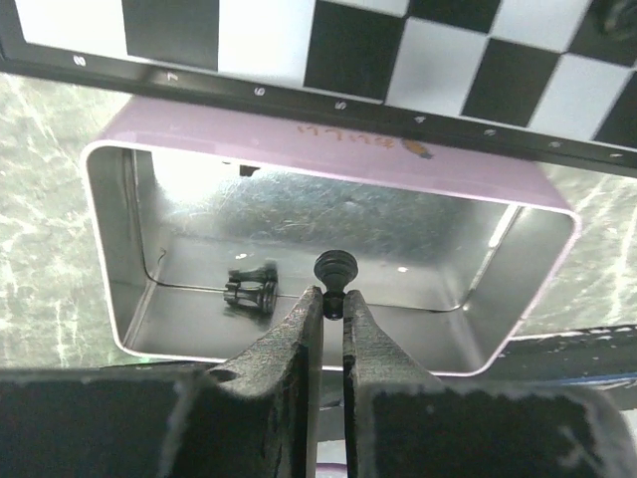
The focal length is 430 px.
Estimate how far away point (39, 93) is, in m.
0.173
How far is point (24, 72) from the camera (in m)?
0.153
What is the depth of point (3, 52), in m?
0.148
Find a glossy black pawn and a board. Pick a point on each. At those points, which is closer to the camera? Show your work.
Glossy black pawn: pixel (254, 298), depth ≈ 23.7 cm
Board: pixel (497, 77), depth ≈ 16.8 cm
Compare the depths: 16.8 < 23.7
Closer: board
